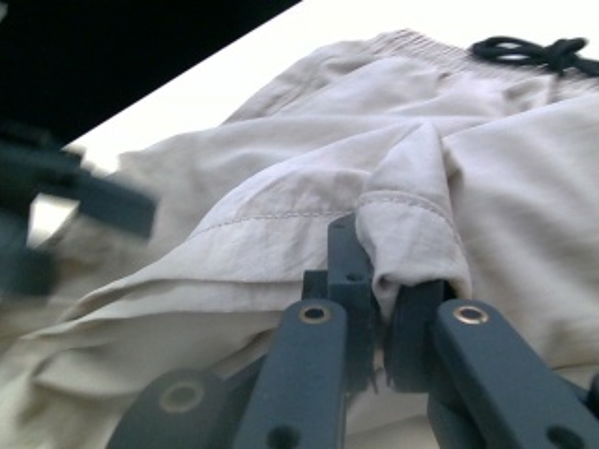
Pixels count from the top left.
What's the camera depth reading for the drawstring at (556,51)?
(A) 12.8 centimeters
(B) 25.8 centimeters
B
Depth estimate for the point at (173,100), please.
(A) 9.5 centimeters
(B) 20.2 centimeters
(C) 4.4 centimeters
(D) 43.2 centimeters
D
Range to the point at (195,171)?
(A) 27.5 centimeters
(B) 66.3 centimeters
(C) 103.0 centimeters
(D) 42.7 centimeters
A
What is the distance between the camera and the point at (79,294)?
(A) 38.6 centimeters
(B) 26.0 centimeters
B
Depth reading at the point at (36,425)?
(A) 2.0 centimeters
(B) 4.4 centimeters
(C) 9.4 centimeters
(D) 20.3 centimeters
D
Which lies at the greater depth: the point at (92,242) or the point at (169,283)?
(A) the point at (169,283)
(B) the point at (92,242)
B
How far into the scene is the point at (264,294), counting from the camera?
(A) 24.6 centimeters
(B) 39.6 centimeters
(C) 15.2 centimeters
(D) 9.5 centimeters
C
